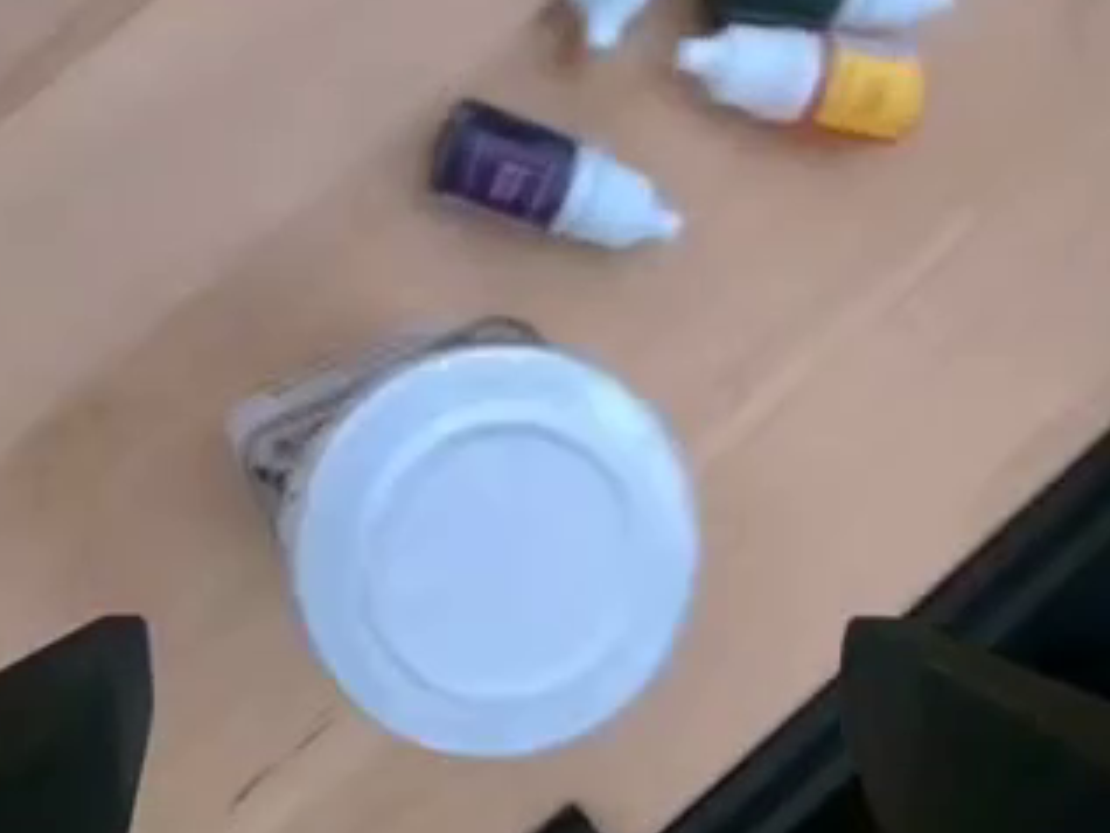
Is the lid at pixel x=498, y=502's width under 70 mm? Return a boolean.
true

